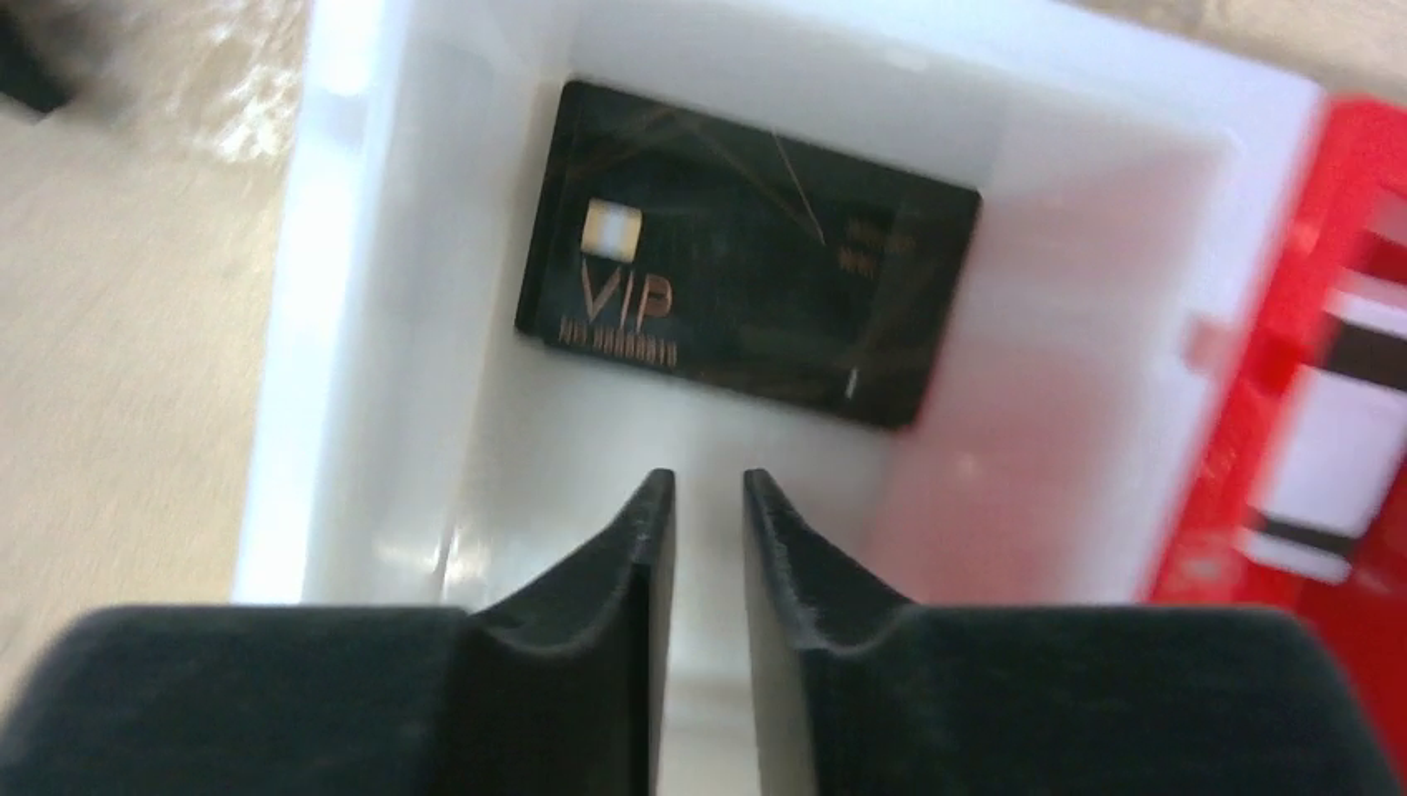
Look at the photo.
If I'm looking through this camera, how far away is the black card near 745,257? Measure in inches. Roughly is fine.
~6 inches
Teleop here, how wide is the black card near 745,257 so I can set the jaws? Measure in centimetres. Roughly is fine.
~6 centimetres
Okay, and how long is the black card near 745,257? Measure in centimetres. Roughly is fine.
~9 centimetres
